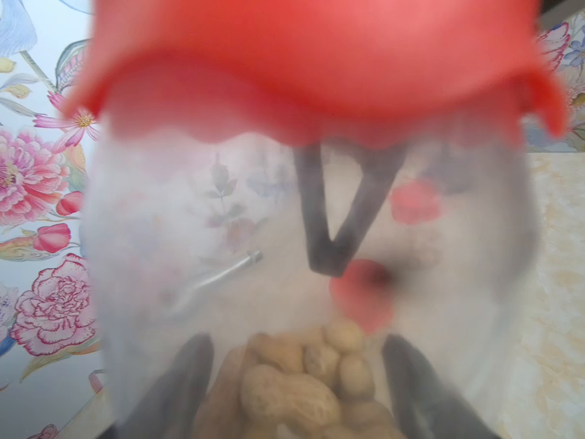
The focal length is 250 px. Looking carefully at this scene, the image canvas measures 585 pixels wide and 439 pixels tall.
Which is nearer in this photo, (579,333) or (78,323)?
(579,333)

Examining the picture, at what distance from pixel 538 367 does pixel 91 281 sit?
0.621 m

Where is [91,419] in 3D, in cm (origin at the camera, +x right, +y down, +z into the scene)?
(-32.6, 30.5, 41.7)

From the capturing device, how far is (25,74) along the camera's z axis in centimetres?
33.5

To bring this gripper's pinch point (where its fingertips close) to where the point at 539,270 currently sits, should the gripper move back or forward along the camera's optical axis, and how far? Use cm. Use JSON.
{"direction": "forward", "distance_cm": 22.7}

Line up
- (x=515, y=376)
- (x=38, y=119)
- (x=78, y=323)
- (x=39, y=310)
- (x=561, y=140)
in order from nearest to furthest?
1. (x=515, y=376)
2. (x=38, y=119)
3. (x=39, y=310)
4. (x=78, y=323)
5. (x=561, y=140)

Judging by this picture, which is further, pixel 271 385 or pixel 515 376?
pixel 515 376

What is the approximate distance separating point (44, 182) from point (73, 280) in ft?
0.482

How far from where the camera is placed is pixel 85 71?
289mm

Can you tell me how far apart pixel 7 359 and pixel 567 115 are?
3.415ft

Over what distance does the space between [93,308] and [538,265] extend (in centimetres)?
68.6

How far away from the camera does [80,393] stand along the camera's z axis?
43.7 centimetres

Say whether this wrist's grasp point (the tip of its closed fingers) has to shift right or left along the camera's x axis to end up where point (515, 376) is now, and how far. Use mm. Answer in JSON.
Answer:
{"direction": "right", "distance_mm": 236}

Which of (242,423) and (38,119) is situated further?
(38,119)

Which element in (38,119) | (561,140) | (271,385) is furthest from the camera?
(561,140)

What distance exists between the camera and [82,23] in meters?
0.364

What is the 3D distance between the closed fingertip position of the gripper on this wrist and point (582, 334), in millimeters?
364

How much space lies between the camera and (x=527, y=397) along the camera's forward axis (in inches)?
9.65

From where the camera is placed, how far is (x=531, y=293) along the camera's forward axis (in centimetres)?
30.8

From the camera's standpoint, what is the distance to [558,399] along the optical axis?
236mm

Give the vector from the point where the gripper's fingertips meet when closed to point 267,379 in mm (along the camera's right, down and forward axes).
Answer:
(-21, 59, 84)

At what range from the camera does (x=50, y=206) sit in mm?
373

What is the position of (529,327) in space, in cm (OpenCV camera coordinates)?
(27.9, 11.9, 28.4)

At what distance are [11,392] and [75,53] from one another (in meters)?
0.474

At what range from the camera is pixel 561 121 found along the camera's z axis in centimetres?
48.0

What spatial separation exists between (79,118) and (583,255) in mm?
737

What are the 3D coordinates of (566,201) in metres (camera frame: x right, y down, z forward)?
(0.439, -0.027, 0.379)
